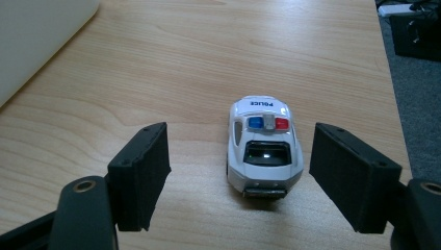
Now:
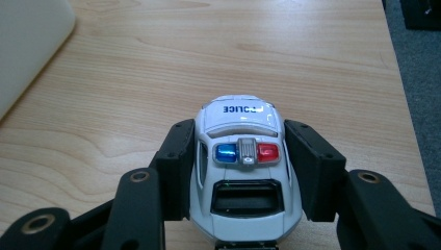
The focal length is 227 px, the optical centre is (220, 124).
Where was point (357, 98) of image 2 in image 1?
[353, 93]
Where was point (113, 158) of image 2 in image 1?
[131, 127]
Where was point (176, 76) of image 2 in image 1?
[192, 61]
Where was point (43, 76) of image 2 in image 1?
[65, 51]
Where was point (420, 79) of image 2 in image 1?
[406, 102]
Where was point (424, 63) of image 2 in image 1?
[411, 87]
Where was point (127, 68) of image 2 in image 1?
[146, 50]
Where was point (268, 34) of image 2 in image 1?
[278, 34]
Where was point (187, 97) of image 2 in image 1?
[202, 80]
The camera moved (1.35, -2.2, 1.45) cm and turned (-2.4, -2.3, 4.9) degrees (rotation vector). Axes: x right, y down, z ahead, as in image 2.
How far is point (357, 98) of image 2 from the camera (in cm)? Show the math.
Same point in image 1: (353, 93)
Lens distortion: small
Without the rotation = (353, 93) rotated by (2.4, 2.3, -4.9) degrees = (363, 70)
Disparity in y = 70 - 98 = -28 px
Pixels from centre = 70 - 124 = -54 px
Depth = (focal length * move down - pixels from centre * move ahead) / disparity = (227 * (-2.2) - (-54) * 1.45) / (-28) = (-499.4 - (-78.3)) / (-28) = -421.1 / (-28) = 15.0 cm
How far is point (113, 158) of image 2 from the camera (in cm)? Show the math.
Same point in image 1: (131, 127)
Lens distortion: small
Without the rotation = (131, 127) rotated by (2.4, 2.3, -4.9) degrees = (142, 125)
Disparity in y = 125 - 158 = -33 px
Pixels from centre = 125 - 124 = 1 px
Depth = (focal length * move down - pixels from centre * move ahead) / disparity = (227 * (-2.2) - 1 * 1.45) / (-33) = (-499.4 - 1.45) / (-33) = -500.85 / (-33) = 15.2 cm
